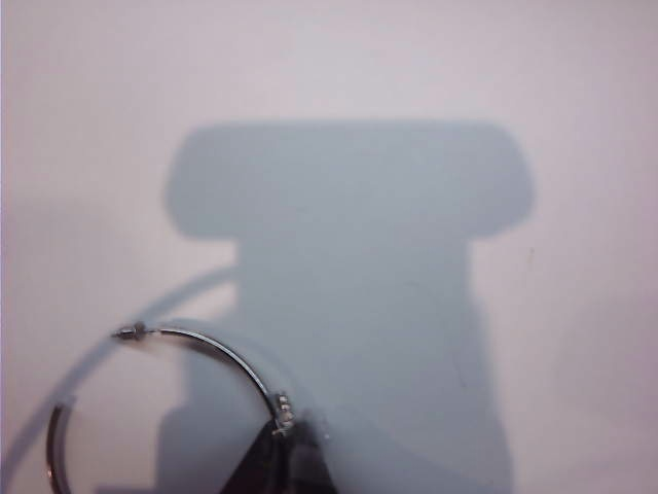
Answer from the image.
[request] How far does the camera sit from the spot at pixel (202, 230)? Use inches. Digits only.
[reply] 4.2
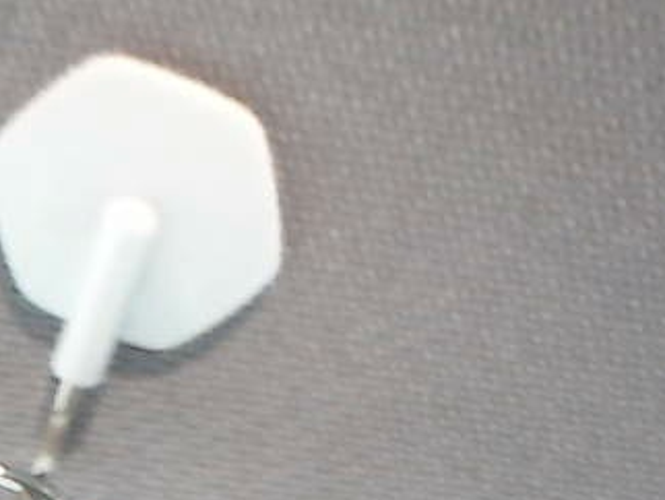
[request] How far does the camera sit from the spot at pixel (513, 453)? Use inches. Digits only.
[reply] 4.4
